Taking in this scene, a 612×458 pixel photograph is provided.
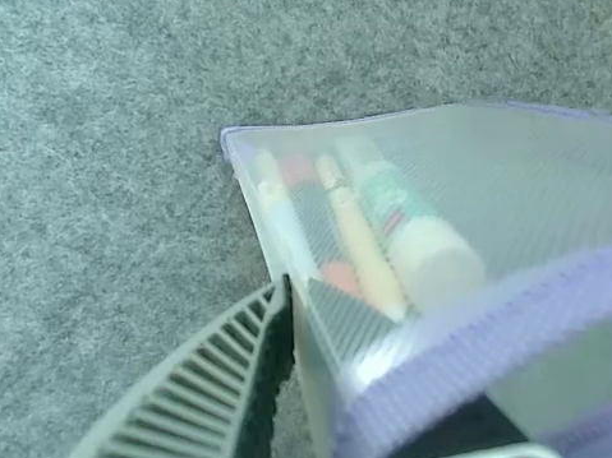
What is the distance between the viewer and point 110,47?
10.18 inches

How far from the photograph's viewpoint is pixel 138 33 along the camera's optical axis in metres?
0.26

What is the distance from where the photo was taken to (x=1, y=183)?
25.2 cm

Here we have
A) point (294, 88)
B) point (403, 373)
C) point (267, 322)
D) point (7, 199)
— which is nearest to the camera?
point (403, 373)

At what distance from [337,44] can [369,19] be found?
2.1 centimetres

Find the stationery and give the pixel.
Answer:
(363, 231)

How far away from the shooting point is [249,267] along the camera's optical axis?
0.27 meters

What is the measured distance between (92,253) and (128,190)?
0.102ft

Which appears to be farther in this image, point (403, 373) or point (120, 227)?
point (120, 227)

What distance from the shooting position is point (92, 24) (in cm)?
25.7

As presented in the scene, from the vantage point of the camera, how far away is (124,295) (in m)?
0.26

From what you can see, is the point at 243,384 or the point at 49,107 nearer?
the point at 243,384

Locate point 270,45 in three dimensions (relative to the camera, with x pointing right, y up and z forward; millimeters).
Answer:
(-17, 87, 272)

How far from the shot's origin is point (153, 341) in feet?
0.87

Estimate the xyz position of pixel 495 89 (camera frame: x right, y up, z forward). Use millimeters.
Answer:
(99, 73, 295)

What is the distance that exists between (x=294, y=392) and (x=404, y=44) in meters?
0.18

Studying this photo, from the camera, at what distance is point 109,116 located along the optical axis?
25.9cm
